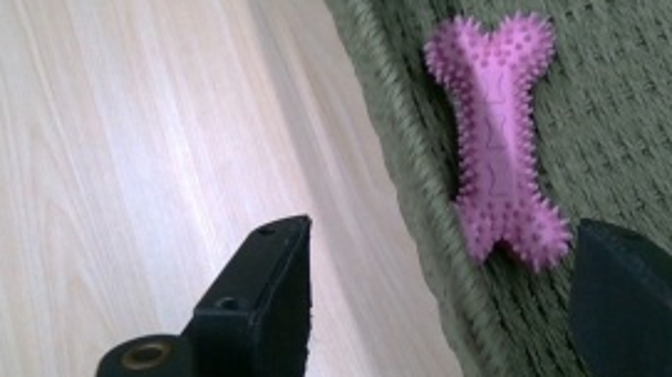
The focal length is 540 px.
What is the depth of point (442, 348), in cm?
25.0
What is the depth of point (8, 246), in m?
0.28
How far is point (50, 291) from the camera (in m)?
0.27
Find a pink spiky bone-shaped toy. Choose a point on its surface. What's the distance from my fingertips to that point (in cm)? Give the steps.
Where the fingertips would meet: at (431, 246), depth ≈ 11.2 cm
Pink spiky bone-shaped toy: at (502, 142), depth ≈ 23.2 cm
Ahead = object depth - fingertip depth = 23.2 - 11.2 = 12.0 cm
Right of the fingertips ≈ 4.0 cm
Down from the fingertips ≈ -3.8 cm
Distance = √(ahead² + right² + down²) = √(12.0² + 4.0² + (-3.8)²) = 13.2 cm
